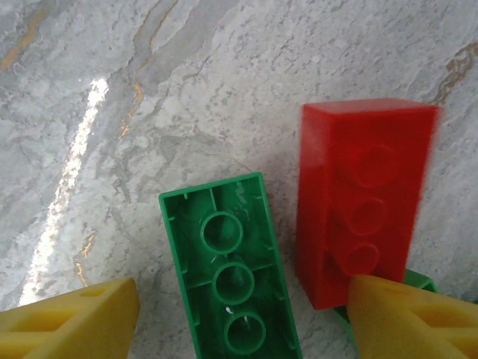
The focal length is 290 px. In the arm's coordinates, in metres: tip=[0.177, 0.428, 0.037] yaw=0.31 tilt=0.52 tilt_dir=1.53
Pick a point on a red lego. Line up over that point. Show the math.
Red lego: pixel (364, 147)
Spot straight below the gripper: (243, 290)
Error right in the picture ≈ 0.033 m
Error up in the picture ≈ 0.044 m
Picture right, in the arm's axes = (cos(yaw), sin(yaw)) = (cos(0.31), sin(0.31)) = (0.952, 0.305)
Picture up, in the arm's axes = (-sin(yaw), cos(yaw)) = (-0.305, 0.952)
Move = error right * picture right + error up * picture up = 0.033 * (0.952, 0.305) + 0.044 * (-0.305, 0.952) = (0.018, 0.052) m
Goal = tip + move = (0.177, 0.428) + (0.018, 0.052) = (0.195, 0.480) m
Distance to move = sqrt(0.018^2 + 0.052^2) = 0.055 m
Lined up already (within 0.02 m)? 0.055 >= 0.02, so no
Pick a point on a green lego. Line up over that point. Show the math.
Green lego: pixel (219, 228)
Spot straight below the gripper: (243, 290)
Error right in the picture ≈ -0.006 m
Error up in the picture ≈ 0.020 m
Picture right, in the arm's axes = (cos(yaw), sin(yaw)) = (cos(0.31), sin(0.31)) = (0.952, 0.305)
Picture up, in the arm's axes = (-sin(yaw), cos(yaw)) = (-0.305, 0.952)
Move = error right * picture right + error up * picture up = -0.006 * (0.952, 0.305) + 0.020 * (-0.305, 0.952) = (-0.012, 0.017) m
Goal = tip + move = (0.177, 0.428) + (-0.012, 0.017) = (0.165, 0.445) m
Distance to move = sqrt((-0.012)^2 + 0.017^2) = 0.021 m
Lined up already (within 0.02 m)? 0.021 >= 0.02, so no
